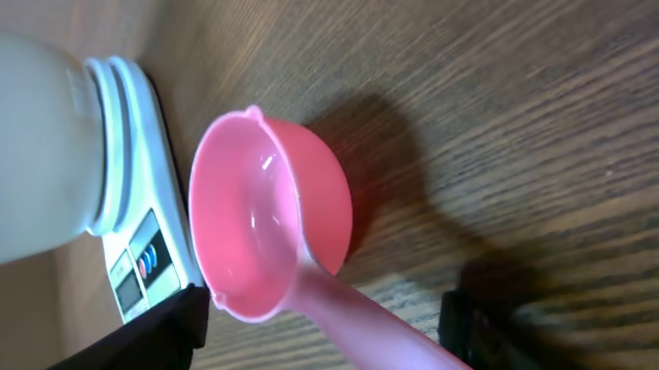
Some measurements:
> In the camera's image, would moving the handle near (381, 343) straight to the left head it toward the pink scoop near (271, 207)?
yes
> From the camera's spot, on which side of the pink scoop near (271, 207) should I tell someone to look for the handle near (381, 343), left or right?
right
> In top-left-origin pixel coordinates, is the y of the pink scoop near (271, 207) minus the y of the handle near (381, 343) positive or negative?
negative
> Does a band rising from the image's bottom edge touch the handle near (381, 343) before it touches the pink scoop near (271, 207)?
yes
